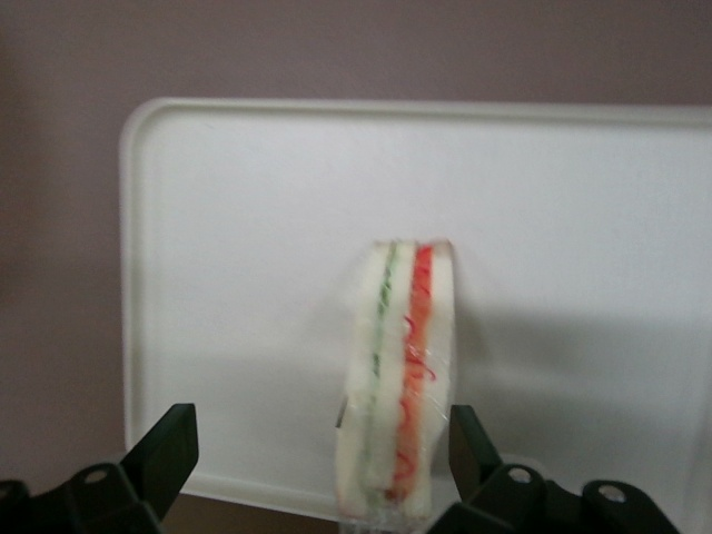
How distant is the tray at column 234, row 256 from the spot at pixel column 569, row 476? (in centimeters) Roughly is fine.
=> 25 cm or so.
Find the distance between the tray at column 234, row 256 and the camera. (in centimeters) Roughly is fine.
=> About 28 cm.
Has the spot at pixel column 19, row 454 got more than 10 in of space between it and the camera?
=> Yes
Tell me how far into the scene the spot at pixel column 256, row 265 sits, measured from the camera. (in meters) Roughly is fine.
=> Approximately 0.28 m.
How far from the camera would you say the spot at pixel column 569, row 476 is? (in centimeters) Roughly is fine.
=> The depth is 26 cm.
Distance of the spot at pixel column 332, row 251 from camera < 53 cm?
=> Yes
